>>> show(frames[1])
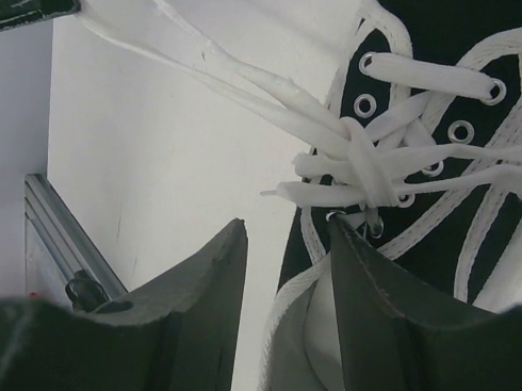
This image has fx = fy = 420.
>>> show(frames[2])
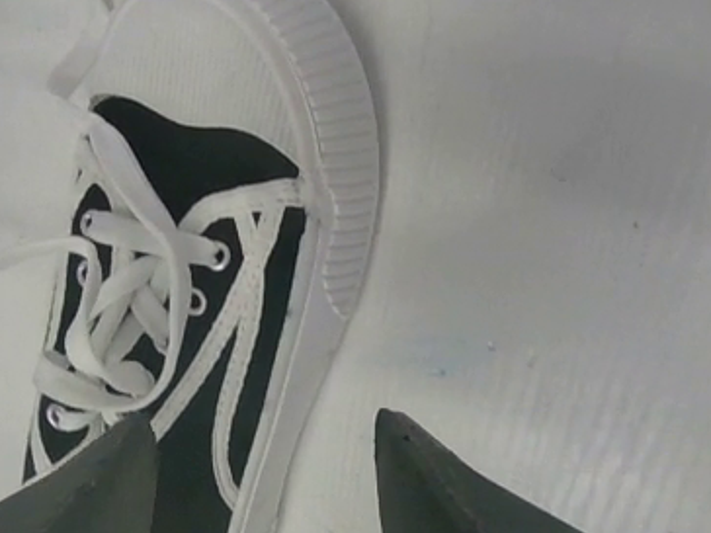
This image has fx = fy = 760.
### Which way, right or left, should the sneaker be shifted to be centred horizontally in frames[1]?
left

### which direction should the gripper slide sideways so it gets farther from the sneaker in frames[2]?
right

